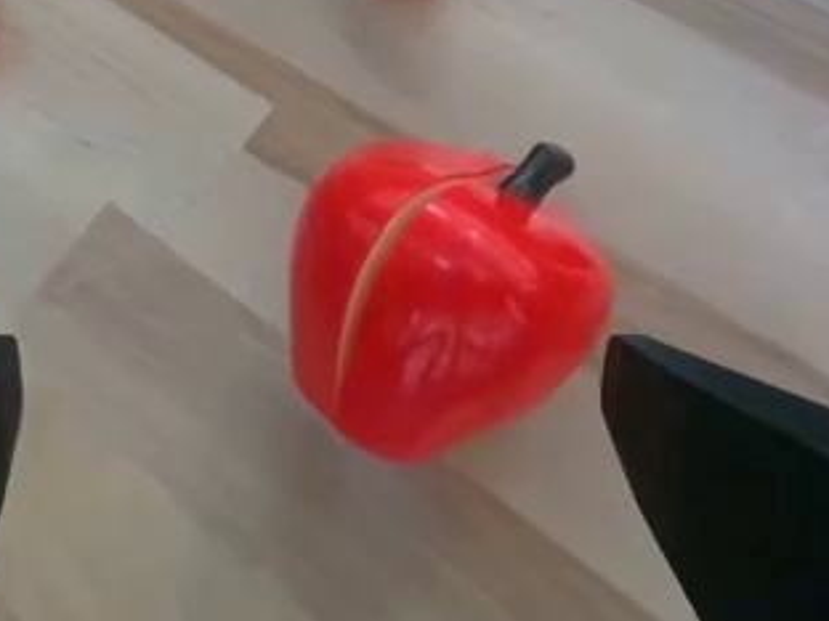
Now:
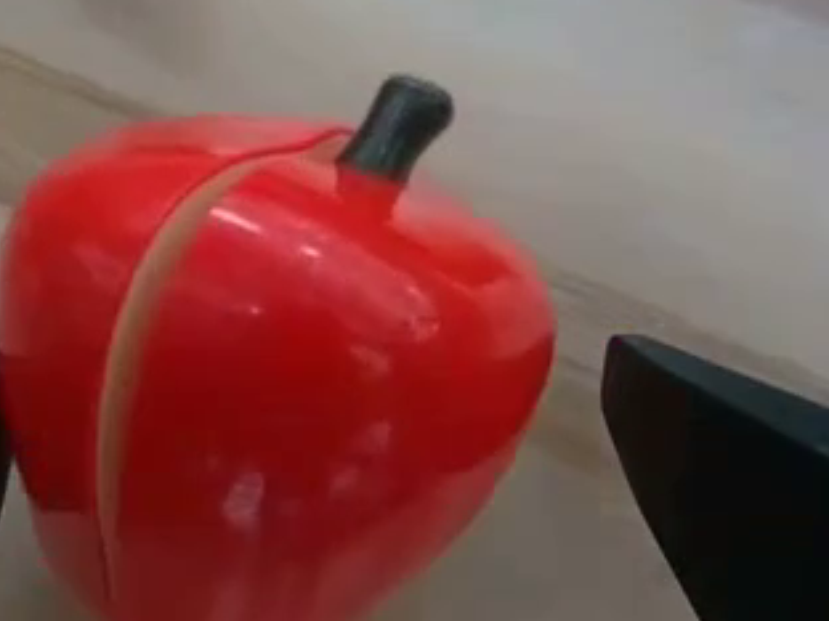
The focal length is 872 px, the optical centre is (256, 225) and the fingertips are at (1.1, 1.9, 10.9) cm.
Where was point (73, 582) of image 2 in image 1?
[311, 395]
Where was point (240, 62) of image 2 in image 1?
[457, 101]
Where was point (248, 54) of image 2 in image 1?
[463, 97]
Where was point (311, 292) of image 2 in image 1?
[472, 256]
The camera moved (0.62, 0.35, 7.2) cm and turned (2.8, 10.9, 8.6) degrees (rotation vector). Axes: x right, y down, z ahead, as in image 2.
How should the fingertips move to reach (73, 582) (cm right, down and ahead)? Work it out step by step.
In image 1: (311, 395)
Lens distortion: small
Corrected for the turn = (311, 395) rotated by (-2.8, -10.9, -8.6) degrees = (173, 443)
Shift in y = 443 - 582 = -139 px
Pixels from centre = 443 - 225 = 218 px
Depth = (focal length · move down - pixels from centre · move ahead) / shift = (872 · 0.35 - 218 · 7.2) / (-139) = (305.2 - 1569.6) / (-139) = -1264.4 / (-139) = 9.1 cm
Right of the camera = (x - centre x) · depth / focal length = (73 - 256) · 9.1 / 872 = -1.9 cm
Down from the camera = (y - centre y) · depth / focal length = (582 - 225) · 9.1 / 872 = 3.7 cm
From the fingertips = (right, down, depth) - fingertips = (-1.9, 3.7, 9.1) - (1.1, 1.9, 10.9) = (-3.0, 1.8, -1.8) cm
Would the fingertips close on that exact spot? maybe
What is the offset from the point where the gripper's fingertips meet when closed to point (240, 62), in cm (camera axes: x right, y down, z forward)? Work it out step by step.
In image 1: (457, 101)
Lens distortion: small
Corrected for the turn = (457, 101) rotated by (-2.8, -10.9, -8.6) degrees = (271, 131)
Shift in y = 131 - 62 = 69 px
Pixels from centre = 131 - 225 = -94 px
Depth = (focal length · move down - pixels from centre · move ahead) / shift = (872 · 0.35 - (-94) · 7.2) / 69 = (305.2 - (-676.8)) / 69 = 982 / 69 = 14.2 cm
Right of the camera = (x - centre x) · depth / focal length = (240 - 256) · 14.2 / 872 = -0.3 cm
Down from the camera = (y - centre y) · depth / focal length = (62 - 225) · 14.2 / 872 = -2.7 cm
From the fingertips = (right, down, depth) - fingertips = (-0.3, -2.7, 14.2) - (1.1, 1.9, 10.9) = (-1.4, -4.6, 3.3) cm
Would the fingertips close on that exact spot? no
